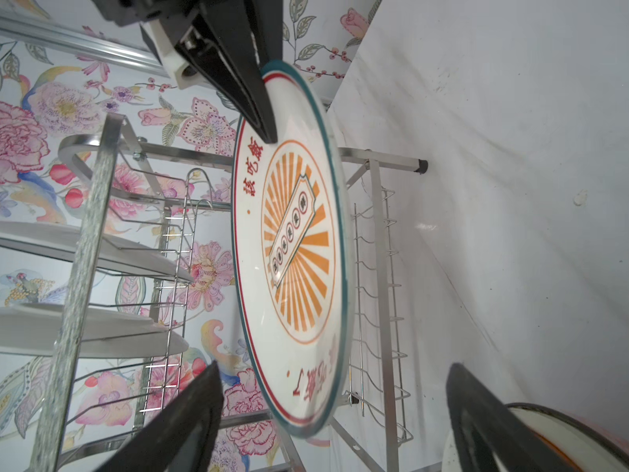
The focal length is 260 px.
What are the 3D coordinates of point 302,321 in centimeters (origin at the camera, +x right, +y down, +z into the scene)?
(-0.7, 5.0, 16.9)

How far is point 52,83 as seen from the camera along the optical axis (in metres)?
0.64

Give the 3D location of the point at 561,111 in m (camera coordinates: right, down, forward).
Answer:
(0.187, -0.088, 0.183)

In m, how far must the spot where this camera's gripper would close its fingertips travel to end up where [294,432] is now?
0.07

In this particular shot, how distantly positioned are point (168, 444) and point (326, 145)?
96 mm

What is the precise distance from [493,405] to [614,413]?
16.7 centimetres

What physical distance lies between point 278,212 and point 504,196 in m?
0.20

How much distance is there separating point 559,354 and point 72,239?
390 millimetres

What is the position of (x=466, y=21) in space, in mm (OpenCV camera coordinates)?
(169, -223, 276)

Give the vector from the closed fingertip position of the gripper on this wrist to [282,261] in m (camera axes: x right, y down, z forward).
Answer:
(-0.029, -0.031, 0.100)

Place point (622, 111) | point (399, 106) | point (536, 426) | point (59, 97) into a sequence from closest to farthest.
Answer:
1. point (536, 426)
2. point (622, 111)
3. point (399, 106)
4. point (59, 97)

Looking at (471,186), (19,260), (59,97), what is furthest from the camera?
(59,97)

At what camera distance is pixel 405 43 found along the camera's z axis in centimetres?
38.9

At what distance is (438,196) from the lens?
11.89 inches

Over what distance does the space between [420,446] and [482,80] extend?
0.39 m

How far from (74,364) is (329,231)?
19.8 cm

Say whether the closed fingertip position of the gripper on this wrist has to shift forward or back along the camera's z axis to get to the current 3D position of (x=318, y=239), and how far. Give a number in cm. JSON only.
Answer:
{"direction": "forward", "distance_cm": 5.0}

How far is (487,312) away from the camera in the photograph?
0.770ft

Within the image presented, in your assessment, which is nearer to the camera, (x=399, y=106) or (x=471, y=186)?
(x=471, y=186)

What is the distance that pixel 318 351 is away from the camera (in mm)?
144

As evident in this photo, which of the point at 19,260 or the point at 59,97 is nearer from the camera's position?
the point at 19,260

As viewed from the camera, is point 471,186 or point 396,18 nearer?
point 471,186

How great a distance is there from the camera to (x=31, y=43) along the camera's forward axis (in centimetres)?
63.6

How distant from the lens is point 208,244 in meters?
0.66

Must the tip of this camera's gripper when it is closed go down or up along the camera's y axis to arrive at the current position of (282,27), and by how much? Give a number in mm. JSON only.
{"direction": "up", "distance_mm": 161}

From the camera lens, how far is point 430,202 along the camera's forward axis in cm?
31.4

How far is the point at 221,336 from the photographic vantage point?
24.55 inches
